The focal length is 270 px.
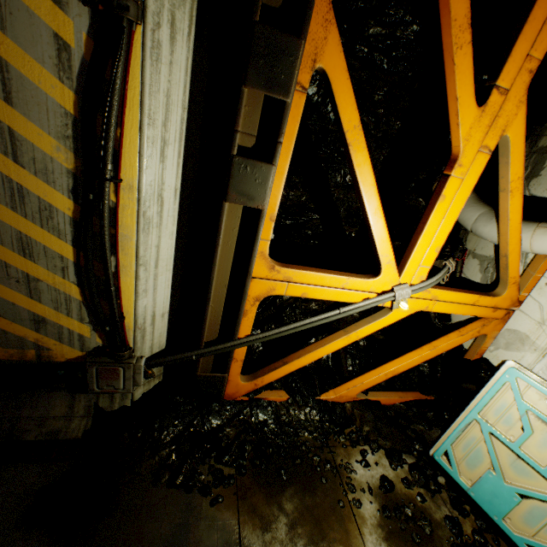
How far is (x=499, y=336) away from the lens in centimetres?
490

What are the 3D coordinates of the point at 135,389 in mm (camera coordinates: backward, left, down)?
(-3871, 1954, 1639)

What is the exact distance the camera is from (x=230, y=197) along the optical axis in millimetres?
2861

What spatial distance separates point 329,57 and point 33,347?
4502mm

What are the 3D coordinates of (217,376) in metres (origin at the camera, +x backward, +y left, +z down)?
(-4.01, 0.82, 1.51)

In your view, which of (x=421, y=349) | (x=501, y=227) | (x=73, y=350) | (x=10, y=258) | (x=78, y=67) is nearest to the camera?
(x=78, y=67)

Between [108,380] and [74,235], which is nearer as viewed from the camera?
[74,235]

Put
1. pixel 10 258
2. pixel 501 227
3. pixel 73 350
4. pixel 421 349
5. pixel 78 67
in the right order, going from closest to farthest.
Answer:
pixel 78 67 → pixel 10 258 → pixel 73 350 → pixel 501 227 → pixel 421 349

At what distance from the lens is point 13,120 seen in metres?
2.28

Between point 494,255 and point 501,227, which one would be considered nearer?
point 501,227

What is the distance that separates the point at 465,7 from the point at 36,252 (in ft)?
15.6

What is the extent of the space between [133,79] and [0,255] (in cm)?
218

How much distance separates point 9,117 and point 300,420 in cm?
509

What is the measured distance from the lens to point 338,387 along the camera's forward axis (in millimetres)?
4965

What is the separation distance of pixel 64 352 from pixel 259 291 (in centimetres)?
252

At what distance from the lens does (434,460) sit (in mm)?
4371

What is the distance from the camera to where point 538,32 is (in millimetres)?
2746

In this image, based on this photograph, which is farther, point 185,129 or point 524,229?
point 524,229

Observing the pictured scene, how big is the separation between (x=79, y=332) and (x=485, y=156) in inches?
209

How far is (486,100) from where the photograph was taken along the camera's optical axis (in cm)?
296

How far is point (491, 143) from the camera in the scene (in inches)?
125

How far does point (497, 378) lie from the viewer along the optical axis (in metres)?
3.99

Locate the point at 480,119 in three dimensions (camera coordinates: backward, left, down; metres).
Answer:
(-3.04, -2.30, -1.71)
